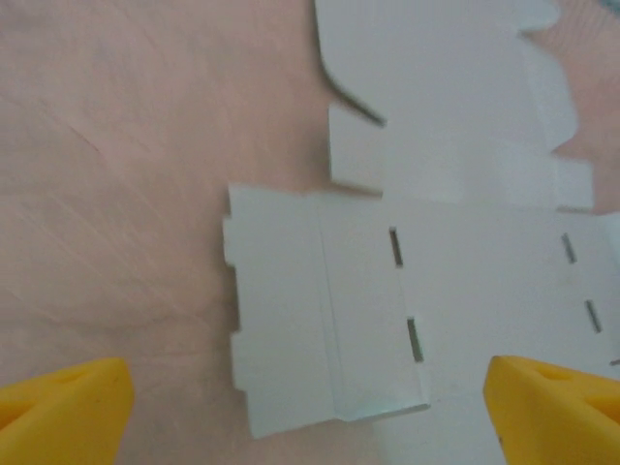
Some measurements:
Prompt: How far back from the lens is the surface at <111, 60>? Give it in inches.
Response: 6.2in

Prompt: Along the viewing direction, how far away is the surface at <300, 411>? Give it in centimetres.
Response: 15.8cm

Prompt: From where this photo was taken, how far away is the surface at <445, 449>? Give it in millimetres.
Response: 184mm

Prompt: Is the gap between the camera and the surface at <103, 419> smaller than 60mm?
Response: no

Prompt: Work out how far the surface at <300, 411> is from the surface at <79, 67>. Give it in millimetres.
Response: 167mm

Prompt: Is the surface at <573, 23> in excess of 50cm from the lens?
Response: no

